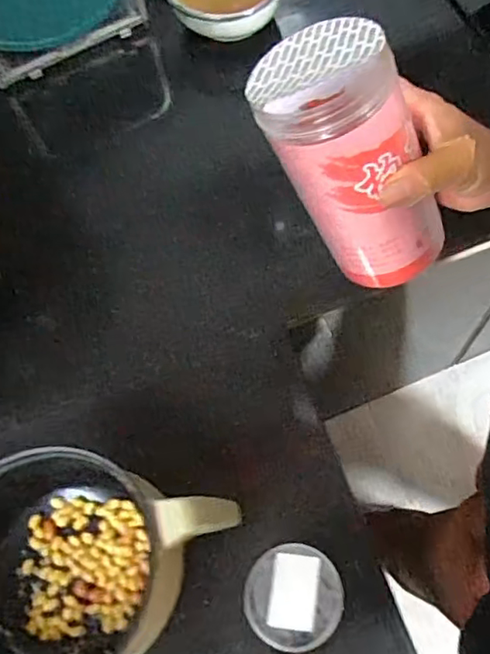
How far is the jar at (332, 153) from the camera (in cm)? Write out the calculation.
Endpoints: (301, 29), (407, 282)
Physical span ~ 17.0 cm
Span in pixels = sqrt((407 - 301)**2 + (282 - 29)**2) = 274 px
Focal length ~ 590 px
Distance from the camera = focal length * physical span / span in pixels = 590 * 17.0 / 274 = 36.6 cm
